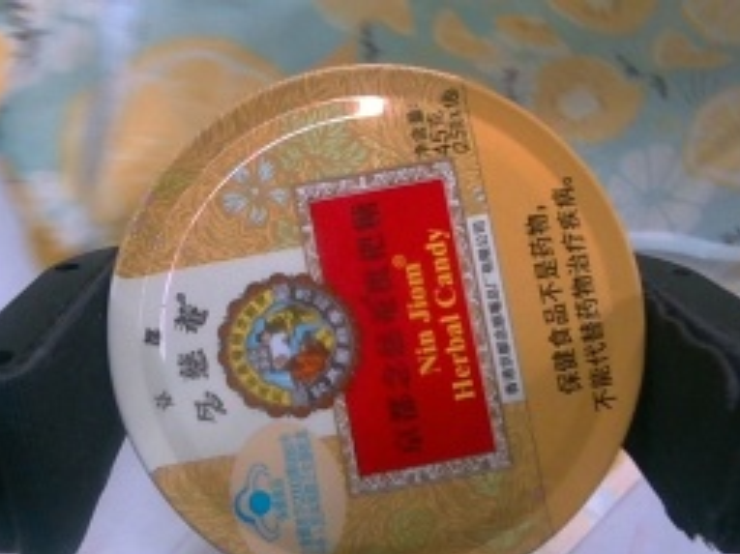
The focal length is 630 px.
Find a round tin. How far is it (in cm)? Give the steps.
Location: (375, 311)
Endpoints: (111, 333), (642, 333)
Apparent size = 642 - 111 = 531 px
Actual size ~ 6.5 cm
Depth = focal length * actual size / apparent size = 630 * 6.5 / 531 = 7.7 cm
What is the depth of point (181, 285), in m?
0.076
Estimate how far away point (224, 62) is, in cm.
24.9
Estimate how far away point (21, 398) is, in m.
0.065
